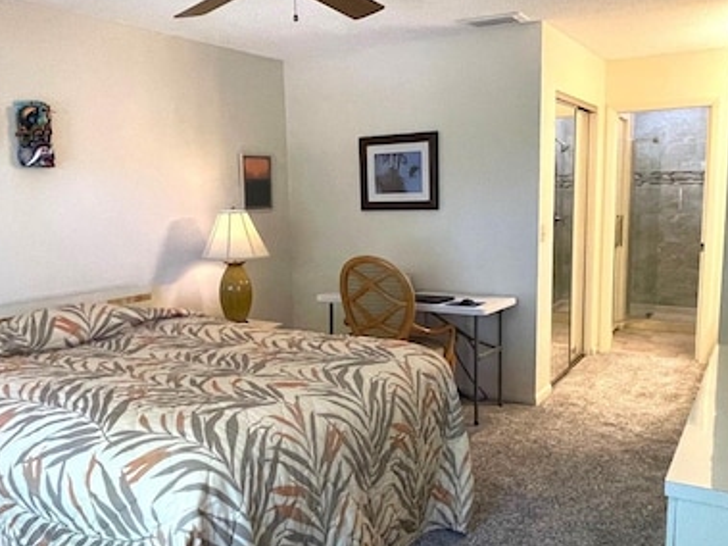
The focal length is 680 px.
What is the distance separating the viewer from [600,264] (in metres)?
5.37

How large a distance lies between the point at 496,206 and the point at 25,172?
8.66ft

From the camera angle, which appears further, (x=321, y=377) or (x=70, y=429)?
(x=321, y=377)

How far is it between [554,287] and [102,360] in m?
2.96

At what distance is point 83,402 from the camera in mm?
2163

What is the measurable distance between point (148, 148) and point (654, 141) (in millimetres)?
5201

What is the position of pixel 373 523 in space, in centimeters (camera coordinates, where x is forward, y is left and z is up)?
(231, -3, -87)

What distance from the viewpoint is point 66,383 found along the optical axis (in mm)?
2370

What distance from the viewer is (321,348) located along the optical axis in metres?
2.87

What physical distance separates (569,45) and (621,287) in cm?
279

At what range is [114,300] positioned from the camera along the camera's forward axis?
3671 mm

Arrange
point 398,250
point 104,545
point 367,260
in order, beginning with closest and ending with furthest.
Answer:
point 104,545
point 367,260
point 398,250

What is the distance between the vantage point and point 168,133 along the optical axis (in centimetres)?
407

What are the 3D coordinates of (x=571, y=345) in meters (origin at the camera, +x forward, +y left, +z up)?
(5.13, -1.58, -0.55)

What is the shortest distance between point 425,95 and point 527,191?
0.92m

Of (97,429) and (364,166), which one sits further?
(364,166)

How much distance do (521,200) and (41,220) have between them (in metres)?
2.69

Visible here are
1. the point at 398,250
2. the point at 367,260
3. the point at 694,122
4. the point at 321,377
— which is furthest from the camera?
the point at 694,122

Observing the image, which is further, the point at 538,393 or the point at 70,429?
the point at 538,393

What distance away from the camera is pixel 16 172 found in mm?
3297

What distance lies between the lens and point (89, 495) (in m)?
1.80

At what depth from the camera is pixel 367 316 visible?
3.96 meters

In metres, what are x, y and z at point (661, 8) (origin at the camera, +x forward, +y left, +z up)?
(3.64, -1.59, 1.40)
